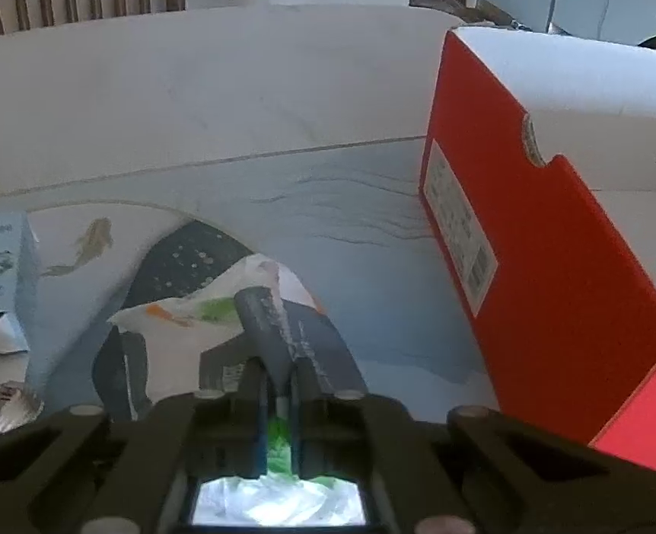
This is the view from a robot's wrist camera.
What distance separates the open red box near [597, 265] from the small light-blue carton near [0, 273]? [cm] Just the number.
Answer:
24.5
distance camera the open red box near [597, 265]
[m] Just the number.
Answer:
0.170
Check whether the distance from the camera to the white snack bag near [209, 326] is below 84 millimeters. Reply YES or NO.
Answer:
NO
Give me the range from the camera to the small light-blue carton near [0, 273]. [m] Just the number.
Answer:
0.230
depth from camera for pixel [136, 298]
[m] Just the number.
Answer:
0.272
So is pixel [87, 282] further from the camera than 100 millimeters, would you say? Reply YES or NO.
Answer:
YES
